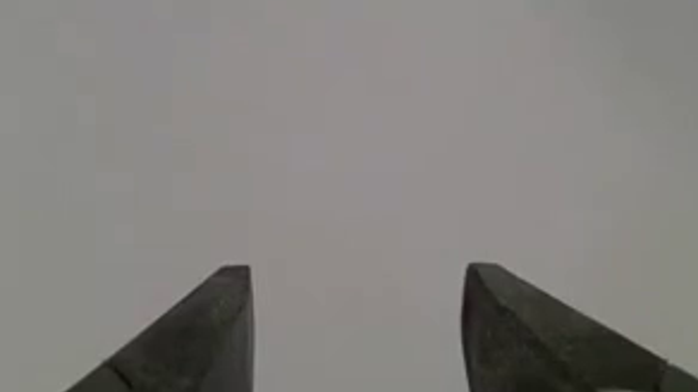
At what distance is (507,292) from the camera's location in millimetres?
96

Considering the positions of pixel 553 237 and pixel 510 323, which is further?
pixel 553 237

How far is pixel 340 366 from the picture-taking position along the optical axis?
0.225m

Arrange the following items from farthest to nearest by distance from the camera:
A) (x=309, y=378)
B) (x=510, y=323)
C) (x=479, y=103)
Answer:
(x=479, y=103) → (x=309, y=378) → (x=510, y=323)

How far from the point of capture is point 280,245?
0.793 feet

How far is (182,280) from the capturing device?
0.239 m

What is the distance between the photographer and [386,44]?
0.269m

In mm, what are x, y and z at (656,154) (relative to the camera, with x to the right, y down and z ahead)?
(92, -13, 244)

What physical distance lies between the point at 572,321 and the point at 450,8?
20.0 cm

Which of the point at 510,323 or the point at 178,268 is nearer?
the point at 510,323

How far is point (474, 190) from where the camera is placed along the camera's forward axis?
245 mm

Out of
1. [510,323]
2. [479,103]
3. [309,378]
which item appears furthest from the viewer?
[479,103]

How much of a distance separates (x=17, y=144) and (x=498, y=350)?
0.218 meters

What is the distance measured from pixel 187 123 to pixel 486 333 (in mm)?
183

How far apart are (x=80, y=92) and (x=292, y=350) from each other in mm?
121

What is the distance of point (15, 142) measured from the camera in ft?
0.866

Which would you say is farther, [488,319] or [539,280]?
[539,280]

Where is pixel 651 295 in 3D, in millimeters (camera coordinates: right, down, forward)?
(84, 28, 226)

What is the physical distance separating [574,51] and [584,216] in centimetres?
5.8

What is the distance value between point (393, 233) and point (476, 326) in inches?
5.44

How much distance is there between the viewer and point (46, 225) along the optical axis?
0.822 feet

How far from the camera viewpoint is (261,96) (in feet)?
0.865

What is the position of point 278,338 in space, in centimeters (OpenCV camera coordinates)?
(-2.1, 4.2, 23.0)
